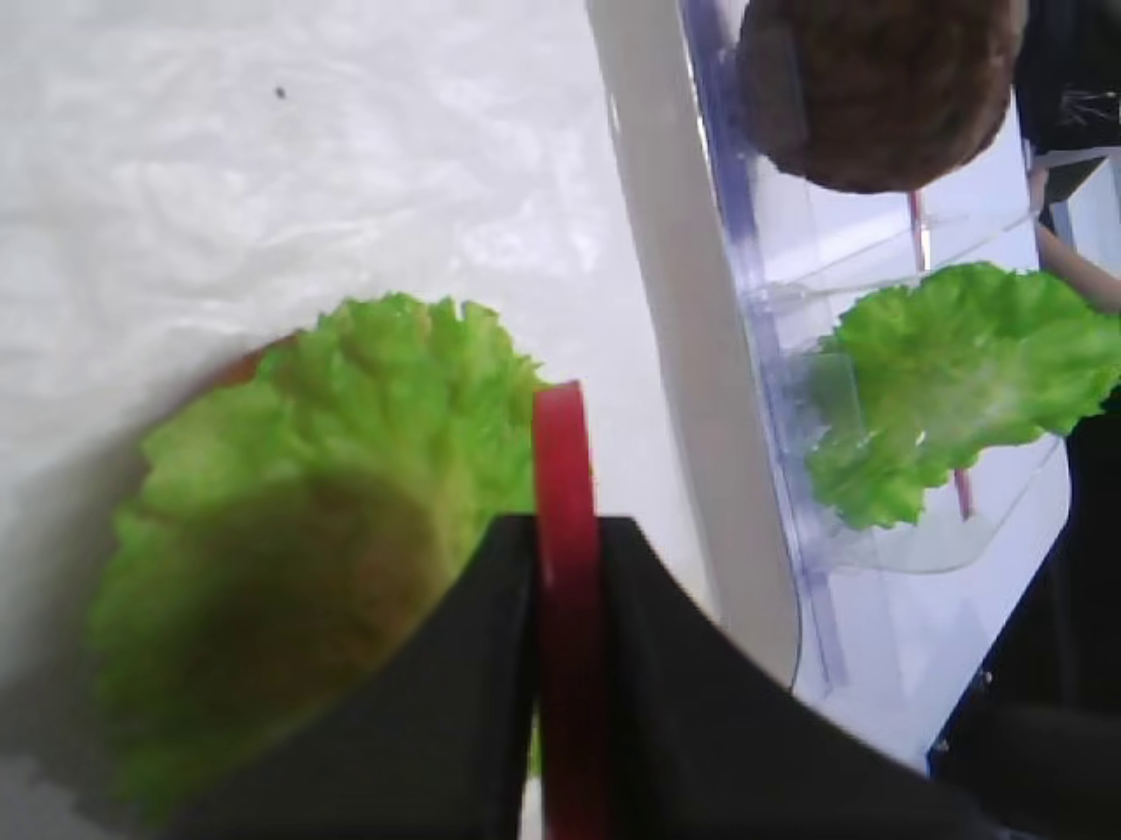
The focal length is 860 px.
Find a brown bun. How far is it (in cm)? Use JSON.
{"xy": [869, 95], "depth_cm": 27.5}
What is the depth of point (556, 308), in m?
0.24
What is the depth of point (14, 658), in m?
0.15
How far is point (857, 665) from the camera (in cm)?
35.3
